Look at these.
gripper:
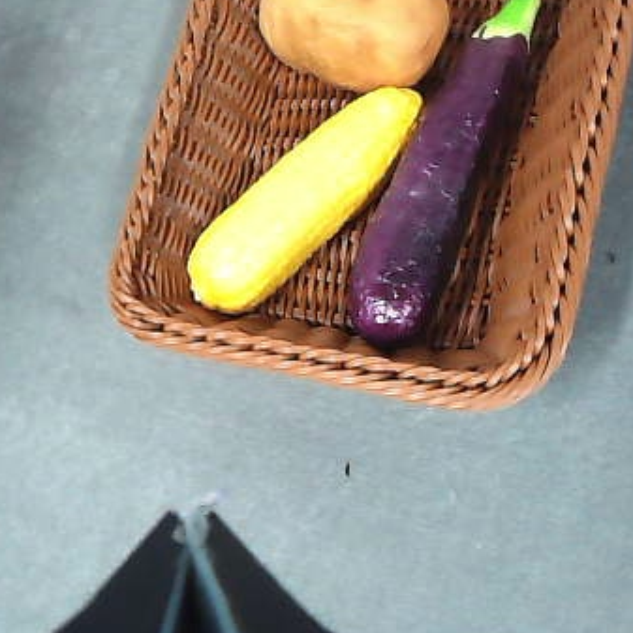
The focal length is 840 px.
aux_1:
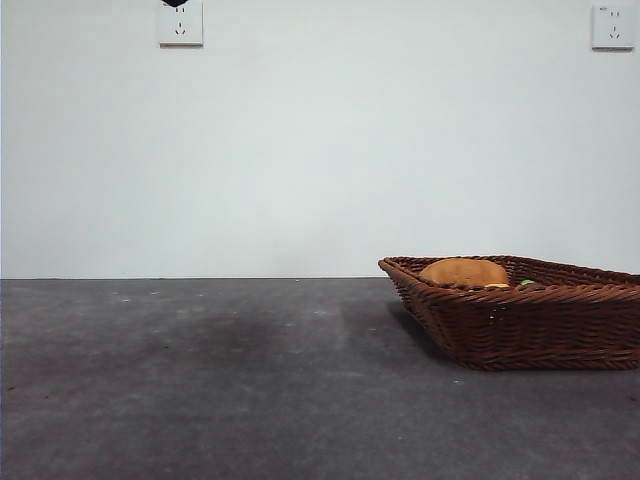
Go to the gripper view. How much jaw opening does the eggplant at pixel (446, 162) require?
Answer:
3.3cm
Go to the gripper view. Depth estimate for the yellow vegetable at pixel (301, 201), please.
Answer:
37.0cm
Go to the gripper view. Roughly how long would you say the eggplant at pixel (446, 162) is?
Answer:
16.3cm
